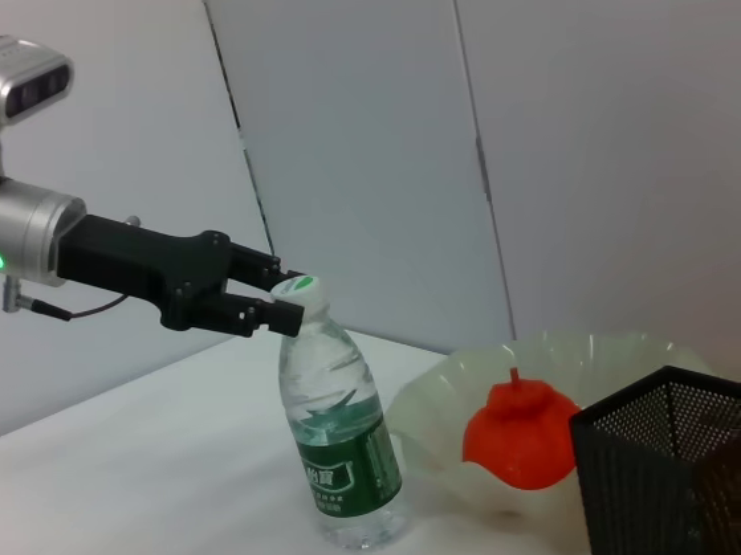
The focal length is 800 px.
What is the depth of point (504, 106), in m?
0.630
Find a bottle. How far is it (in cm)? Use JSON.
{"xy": [330, 398], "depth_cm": 49.1}
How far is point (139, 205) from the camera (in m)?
0.942
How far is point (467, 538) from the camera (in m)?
0.511
